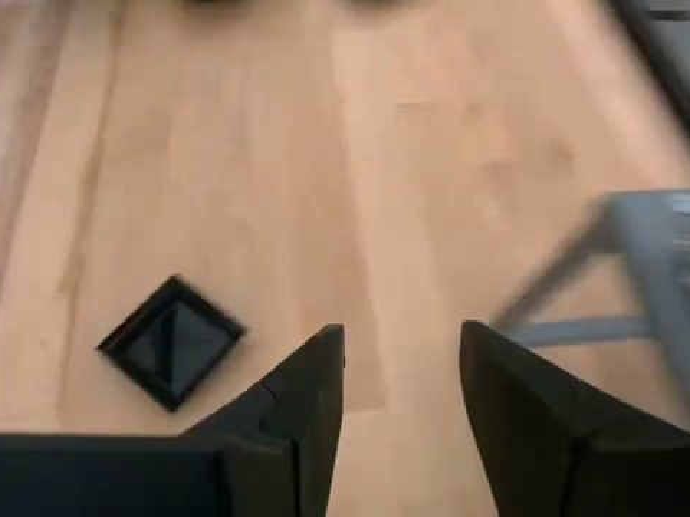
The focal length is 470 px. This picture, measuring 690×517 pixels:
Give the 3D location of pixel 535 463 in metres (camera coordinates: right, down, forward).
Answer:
(0.029, 0.031, 0.069)

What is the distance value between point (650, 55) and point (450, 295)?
34.3cm

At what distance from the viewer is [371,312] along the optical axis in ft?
1.005

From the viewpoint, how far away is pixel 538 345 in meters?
0.302

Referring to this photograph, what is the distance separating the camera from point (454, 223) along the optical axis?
1.136 feet

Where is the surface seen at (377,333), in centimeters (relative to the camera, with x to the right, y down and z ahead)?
(2.1, 4.9, 29.9)

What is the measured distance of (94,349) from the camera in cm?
28.3

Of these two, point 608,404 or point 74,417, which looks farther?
point 74,417

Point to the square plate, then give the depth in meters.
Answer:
(171, 342), 0.282 meters

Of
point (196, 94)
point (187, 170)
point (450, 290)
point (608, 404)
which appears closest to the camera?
point (608, 404)

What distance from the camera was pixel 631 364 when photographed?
0.299 metres

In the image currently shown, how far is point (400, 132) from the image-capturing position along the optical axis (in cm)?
38.9

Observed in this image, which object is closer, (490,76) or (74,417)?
(74,417)

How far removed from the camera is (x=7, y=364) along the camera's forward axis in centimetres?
27.6

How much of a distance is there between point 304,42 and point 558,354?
349 mm

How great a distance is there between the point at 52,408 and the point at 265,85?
29.2 centimetres

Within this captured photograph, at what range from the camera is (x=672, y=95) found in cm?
42.2

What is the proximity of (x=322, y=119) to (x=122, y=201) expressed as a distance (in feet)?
0.554
